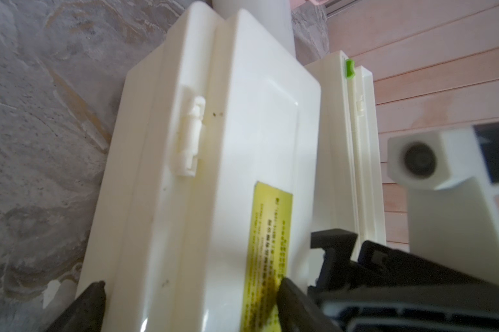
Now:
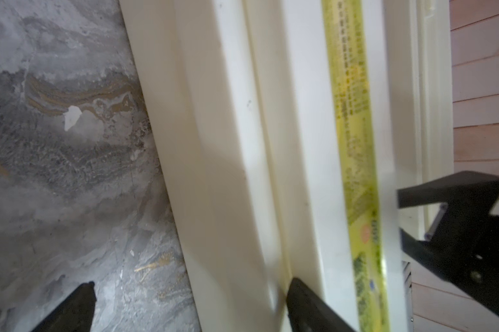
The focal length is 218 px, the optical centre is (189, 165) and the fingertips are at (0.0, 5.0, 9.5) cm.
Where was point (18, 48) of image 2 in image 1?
out of view
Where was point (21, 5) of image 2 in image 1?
[3, 201]
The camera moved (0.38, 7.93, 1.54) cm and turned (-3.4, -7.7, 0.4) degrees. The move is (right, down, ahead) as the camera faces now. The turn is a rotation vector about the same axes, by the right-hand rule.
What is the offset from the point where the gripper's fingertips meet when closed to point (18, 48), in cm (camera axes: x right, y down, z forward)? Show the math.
In image 1: out of view, so can't triangulate
Depth ≈ 9.9 cm
Right of the camera ≈ -7.8 cm
Down from the camera ≈ -5.0 cm
From the fingertips = (right, down, depth) − fingertips = (-7.8, -5.0, 9.9) − (0.0, 5.0, 9.5) = (-7.8, -10.0, 0.4) cm
Between the fingers? no
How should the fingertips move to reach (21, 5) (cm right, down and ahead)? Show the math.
In image 1: (3, 201)
Lens distortion: small
Corrected for the turn = (3, 201) rotated by (3.4, 7.7, -0.4) degrees = (50, 186)
Disparity in y = 186 − 5 = 181 px
Pixels from centre = 186 − 165 = 21 px
Depth = (focal length × move down − pixels from centre × move ahead) / disparity = (218 × 7.93 − 21 × 1.54) / 181 = (1728.74 − 32.34) / 181 = 1696.4 / 181 = 9.4 cm
Right of the camera ≈ -7.3 cm
Down from the camera ≈ -6.5 cm
From the fingertips = (right, down, depth) − fingertips = (-7.3, -6.5, 9.4) − (0.0, 5.0, 9.5) = (-7.3, -11.5, -0.1) cm
Between the fingers? no
